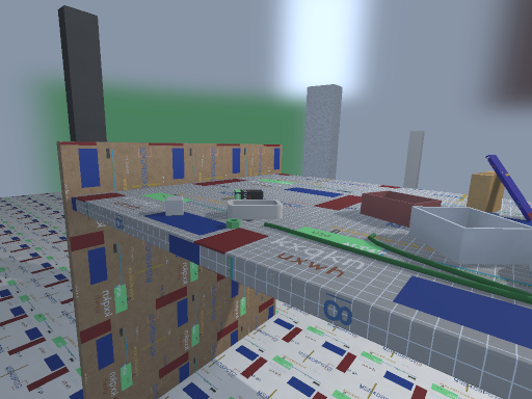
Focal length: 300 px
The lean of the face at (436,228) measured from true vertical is 0 degrees.
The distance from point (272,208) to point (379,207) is 184 millimeters.
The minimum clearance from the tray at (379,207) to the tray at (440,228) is 28 millimeters.
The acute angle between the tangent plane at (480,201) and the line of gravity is 1 degree.
